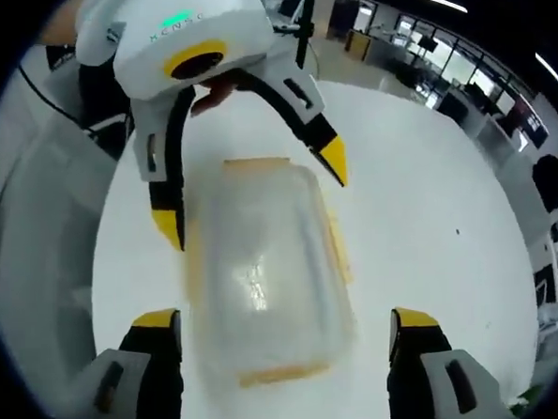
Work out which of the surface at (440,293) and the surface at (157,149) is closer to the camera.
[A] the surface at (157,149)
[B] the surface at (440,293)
A
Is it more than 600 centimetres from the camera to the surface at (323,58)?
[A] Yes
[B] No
B
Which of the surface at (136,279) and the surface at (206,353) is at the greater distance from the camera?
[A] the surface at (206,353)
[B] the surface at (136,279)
B
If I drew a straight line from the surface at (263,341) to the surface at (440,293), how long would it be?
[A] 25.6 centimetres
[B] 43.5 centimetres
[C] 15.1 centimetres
A
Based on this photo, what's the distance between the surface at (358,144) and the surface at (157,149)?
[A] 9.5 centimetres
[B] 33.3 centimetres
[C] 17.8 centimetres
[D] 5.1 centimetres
B
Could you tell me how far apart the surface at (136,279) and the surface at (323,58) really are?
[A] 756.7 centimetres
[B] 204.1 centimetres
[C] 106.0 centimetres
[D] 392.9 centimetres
D
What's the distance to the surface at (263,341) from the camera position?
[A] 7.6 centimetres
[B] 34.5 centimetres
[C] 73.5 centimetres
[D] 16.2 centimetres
D
